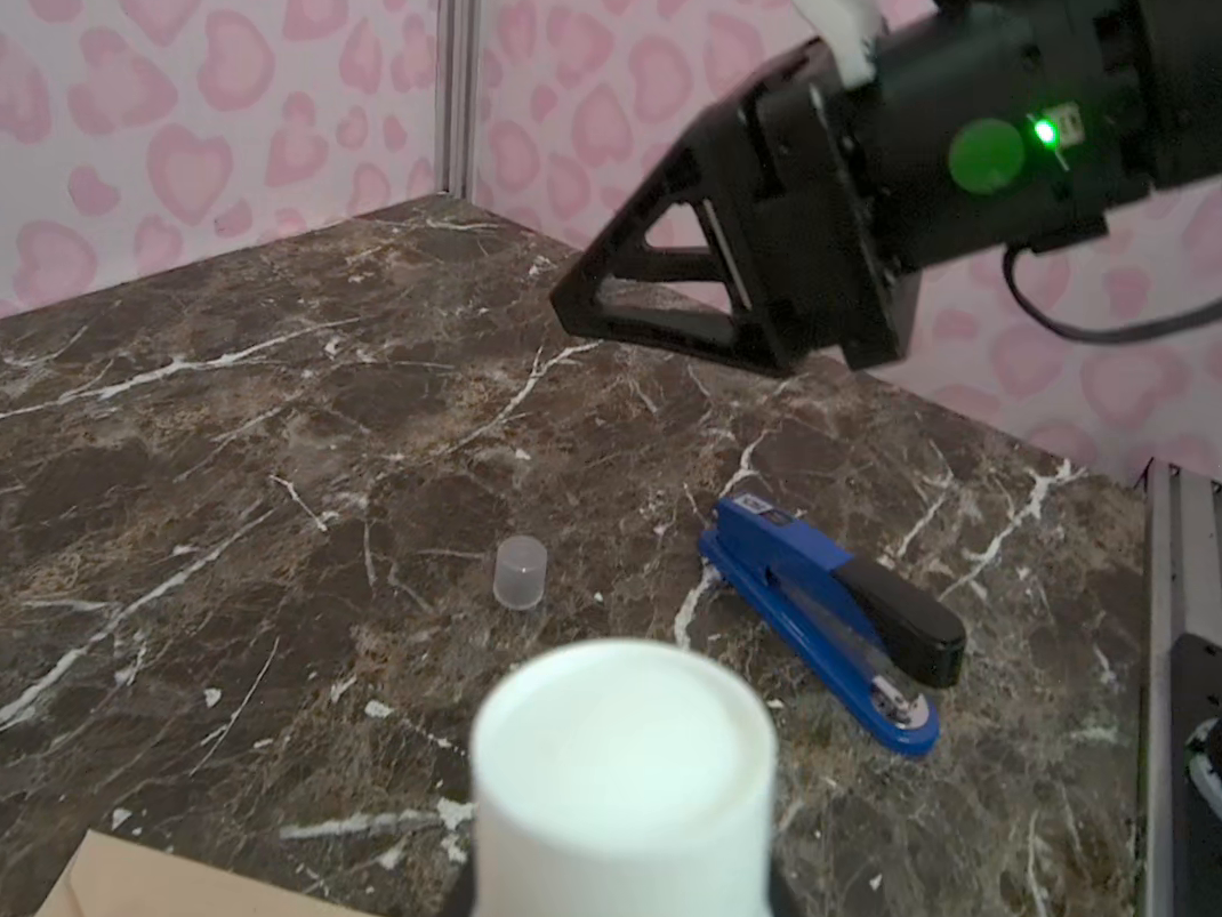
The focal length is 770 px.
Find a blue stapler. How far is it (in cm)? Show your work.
Position in the image: (845, 611)
Edge pixels: (733, 494), (923, 685)
Size in the image = sqrt((923 - 733)**2 + (685 - 494)**2) = 269 px
Physical size ~ 13.0 cm
Distance = focal length * physical size / size in the image = 770 * 13.0 / 269 = 37.2 cm
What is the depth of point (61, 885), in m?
0.257
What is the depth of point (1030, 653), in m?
0.418
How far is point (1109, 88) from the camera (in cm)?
15.7
